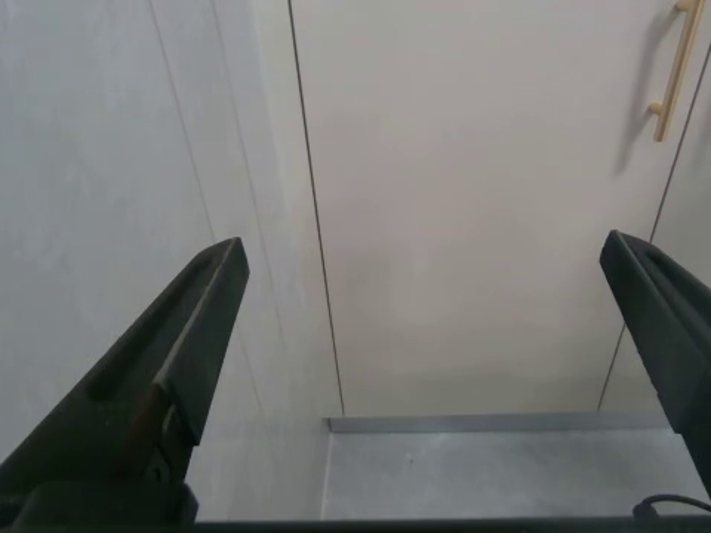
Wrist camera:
Question: How far from the camera would you say the cabinet door seen at [482, 222] is (inches)?
Answer: Around 21.4 in.

Question: what is distance of the surface at [581, 68] to the camera
I need it in inches.
Answer: Its depth is about 17.5 in.

Question: checking depth order, the surface at [390, 52] or the surface at [119, 287] nearer the camera?
Answer: The nearer one is the surface at [119, 287].

